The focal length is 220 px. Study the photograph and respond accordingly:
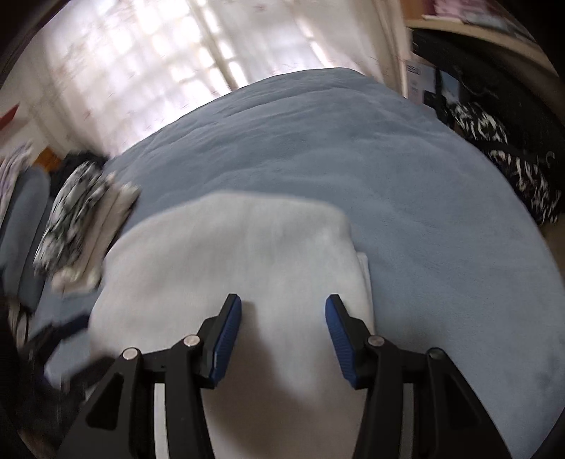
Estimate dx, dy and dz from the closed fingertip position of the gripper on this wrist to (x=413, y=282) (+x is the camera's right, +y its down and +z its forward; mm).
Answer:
(127, 2, 54)

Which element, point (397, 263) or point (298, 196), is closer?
point (397, 263)

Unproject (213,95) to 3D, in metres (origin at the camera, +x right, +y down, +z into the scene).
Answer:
(-0.374, -0.792, 0.914)

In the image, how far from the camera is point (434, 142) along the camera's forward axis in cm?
28.6

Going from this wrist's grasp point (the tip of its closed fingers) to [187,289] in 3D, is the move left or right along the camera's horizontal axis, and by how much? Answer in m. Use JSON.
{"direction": "left", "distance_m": 0.062}

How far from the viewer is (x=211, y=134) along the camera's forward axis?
21.45 inches

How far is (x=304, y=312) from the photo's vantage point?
113 mm

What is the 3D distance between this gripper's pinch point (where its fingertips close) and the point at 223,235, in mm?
61

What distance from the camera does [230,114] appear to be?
620 millimetres

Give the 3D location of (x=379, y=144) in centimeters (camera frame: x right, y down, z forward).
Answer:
(16.5, -16.9, 31.6)

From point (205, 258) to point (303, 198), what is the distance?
0.190 m

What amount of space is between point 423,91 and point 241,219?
41.36 inches

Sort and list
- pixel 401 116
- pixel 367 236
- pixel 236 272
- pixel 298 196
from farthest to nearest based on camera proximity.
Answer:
pixel 401 116 > pixel 298 196 > pixel 367 236 > pixel 236 272

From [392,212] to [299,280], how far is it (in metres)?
0.176

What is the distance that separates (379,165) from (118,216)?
1.815 feet

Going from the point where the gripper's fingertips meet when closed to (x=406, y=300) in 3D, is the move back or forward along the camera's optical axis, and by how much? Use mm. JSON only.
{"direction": "forward", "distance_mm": 47}

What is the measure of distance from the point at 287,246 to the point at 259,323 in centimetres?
5.1

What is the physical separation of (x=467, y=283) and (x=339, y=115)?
41.2 cm

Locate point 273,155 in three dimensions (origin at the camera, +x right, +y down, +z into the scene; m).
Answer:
(-0.019, -0.166, 0.384)

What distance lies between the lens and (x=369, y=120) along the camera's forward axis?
368 mm

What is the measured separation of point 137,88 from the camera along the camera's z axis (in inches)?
29.54

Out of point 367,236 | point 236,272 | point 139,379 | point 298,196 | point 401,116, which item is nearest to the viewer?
point 139,379

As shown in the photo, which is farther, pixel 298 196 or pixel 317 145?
pixel 317 145

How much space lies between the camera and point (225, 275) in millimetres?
131

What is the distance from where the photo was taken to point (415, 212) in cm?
22.5

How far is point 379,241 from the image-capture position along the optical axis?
0.221m
